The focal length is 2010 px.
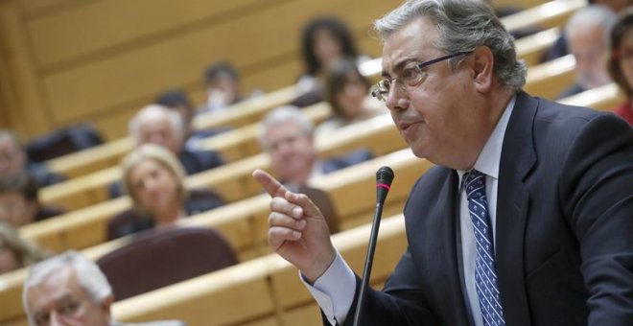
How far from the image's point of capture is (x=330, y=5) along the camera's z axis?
13359mm

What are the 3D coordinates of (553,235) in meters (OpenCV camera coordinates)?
(0.32, 0.10, 2.68)

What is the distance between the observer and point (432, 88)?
2891 millimetres

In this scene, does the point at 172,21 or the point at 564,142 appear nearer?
the point at 564,142

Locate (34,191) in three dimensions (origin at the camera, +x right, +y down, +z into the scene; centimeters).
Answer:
(-117, 12, 831)

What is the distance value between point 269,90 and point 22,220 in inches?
224

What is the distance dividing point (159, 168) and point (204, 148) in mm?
2209

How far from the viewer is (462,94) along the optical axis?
9.53 ft

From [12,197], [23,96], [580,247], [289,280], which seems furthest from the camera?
[23,96]

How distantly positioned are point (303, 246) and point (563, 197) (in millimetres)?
516

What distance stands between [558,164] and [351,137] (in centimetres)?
498

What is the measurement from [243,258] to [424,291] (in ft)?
10.9

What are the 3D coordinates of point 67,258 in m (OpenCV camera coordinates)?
(-0.55, 0.21, 4.43)

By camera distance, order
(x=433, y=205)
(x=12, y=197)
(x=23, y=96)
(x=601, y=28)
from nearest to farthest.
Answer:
(x=433, y=205)
(x=601, y=28)
(x=12, y=197)
(x=23, y=96)

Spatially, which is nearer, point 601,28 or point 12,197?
point 601,28

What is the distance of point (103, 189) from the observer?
357 inches

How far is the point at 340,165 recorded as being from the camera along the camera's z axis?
7.29 meters

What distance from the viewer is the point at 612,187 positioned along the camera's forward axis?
2.54m

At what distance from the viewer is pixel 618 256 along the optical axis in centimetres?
245

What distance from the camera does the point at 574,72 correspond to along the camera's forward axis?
747cm

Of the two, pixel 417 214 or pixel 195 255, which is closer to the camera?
pixel 417 214

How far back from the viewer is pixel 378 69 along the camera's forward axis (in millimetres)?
9672

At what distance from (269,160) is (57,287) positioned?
132 inches
